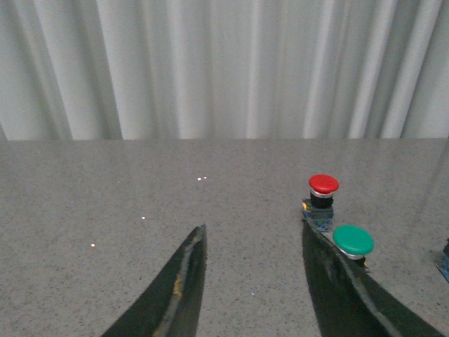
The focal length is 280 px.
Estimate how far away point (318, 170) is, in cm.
54.2
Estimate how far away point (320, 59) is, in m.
0.59
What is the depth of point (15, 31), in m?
0.60
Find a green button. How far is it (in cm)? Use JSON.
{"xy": [353, 239], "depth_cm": 27.3}
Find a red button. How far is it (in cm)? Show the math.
Pixel: (323, 184)
Edges: (309, 184), (338, 184)
Size in the image = 338 - 309 = 29 px
Physical size ~ 3.6 cm
Depth = focal length * physical size / size in the image = 280 * 3.6 / 29 = 34.8 cm
